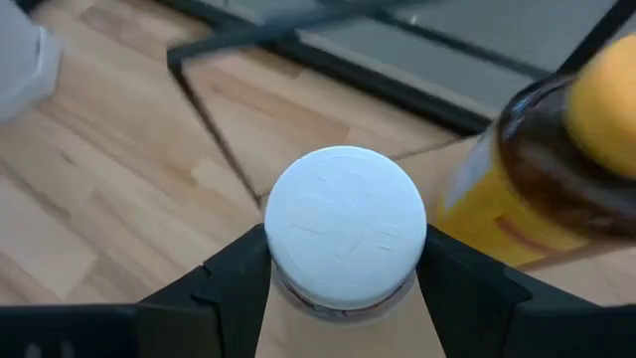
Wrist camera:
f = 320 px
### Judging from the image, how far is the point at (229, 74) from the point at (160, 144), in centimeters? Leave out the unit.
10.2

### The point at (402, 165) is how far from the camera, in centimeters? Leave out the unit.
23.7

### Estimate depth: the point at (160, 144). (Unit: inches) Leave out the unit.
12.2

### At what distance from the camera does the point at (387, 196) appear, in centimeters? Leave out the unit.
9.8

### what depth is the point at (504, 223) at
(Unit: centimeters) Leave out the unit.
13.8

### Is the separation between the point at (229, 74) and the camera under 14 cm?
no

